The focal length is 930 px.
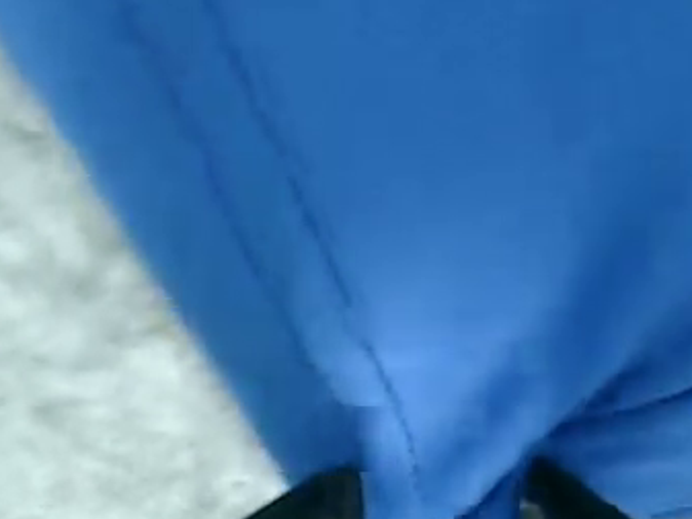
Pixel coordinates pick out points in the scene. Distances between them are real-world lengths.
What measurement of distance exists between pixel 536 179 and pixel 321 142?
2.4 centimetres

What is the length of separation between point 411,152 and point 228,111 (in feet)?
0.06

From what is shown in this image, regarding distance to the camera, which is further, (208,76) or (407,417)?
(407,417)

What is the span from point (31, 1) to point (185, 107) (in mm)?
17

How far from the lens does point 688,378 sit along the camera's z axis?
11.6cm

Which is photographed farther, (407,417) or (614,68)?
(407,417)

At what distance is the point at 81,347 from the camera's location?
0.385 ft

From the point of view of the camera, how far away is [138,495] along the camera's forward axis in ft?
0.44

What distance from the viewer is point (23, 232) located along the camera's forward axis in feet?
0.35

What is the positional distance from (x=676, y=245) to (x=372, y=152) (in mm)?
39

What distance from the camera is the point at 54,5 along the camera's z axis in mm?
92

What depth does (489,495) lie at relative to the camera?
0.12 m

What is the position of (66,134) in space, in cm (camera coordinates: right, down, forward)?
(-2.9, -1.3, 10.1)

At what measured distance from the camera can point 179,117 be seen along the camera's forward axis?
9.9 cm

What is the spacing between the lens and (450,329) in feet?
0.37

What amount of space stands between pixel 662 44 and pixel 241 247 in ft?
0.17

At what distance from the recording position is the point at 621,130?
10.2 cm

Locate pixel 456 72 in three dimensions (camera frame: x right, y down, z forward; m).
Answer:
(0.011, -0.019, 0.095)

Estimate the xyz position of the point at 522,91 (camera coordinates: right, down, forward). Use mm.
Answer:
(19, -18, 98)

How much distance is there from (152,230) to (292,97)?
0.077 feet
